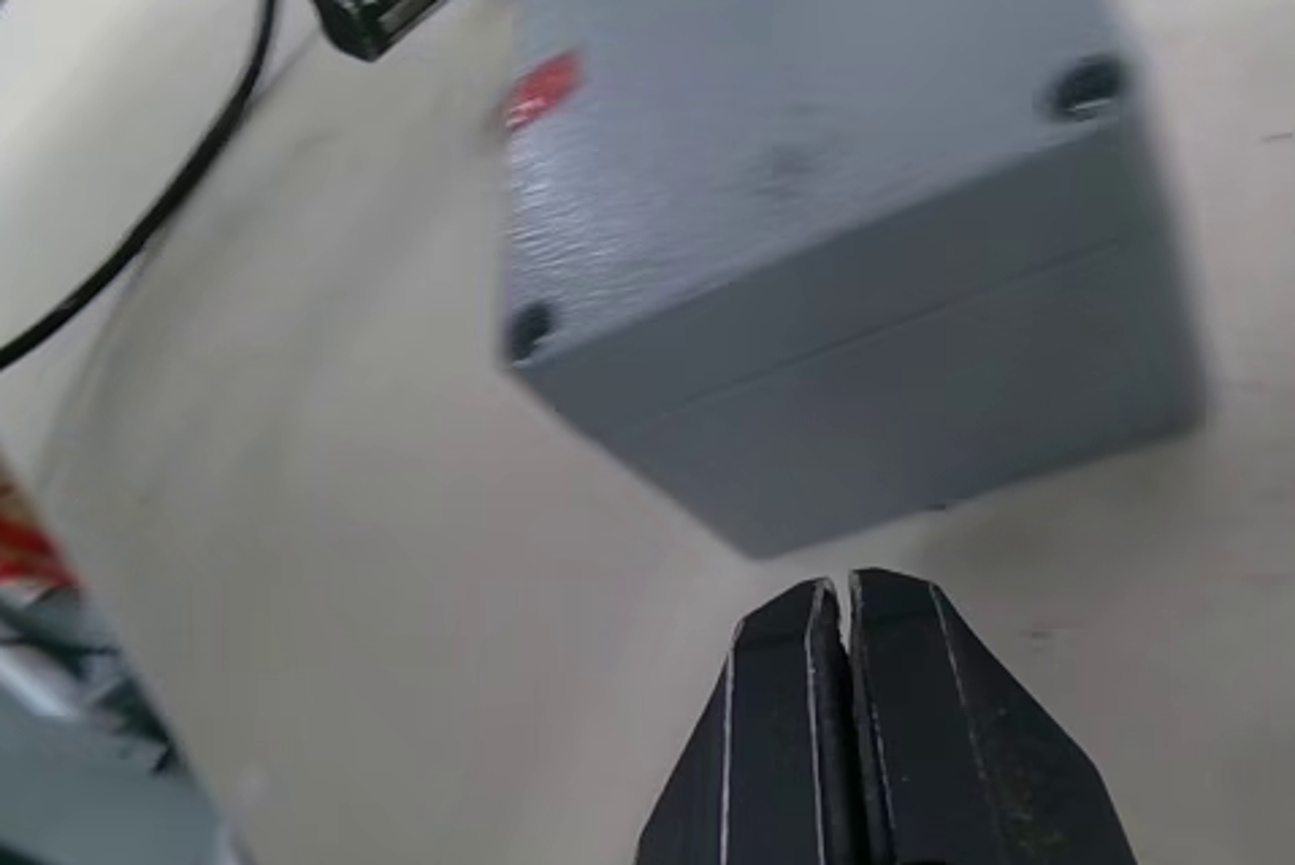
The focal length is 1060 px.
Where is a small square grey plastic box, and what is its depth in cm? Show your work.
Position in the image: (846, 272)
Edges: (508, 265), (1143, 124)
Size in the image = sqrt((1143 - 508)**2 + (265 - 124)**2) = 650 px
Real size ~ 6.4 cm
Distance = focal length * real size / size in the image = 1060 * 6.4 / 650 = 10.4 cm
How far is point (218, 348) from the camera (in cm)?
22.8
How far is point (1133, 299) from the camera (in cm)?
10.9
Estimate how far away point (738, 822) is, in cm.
6.9
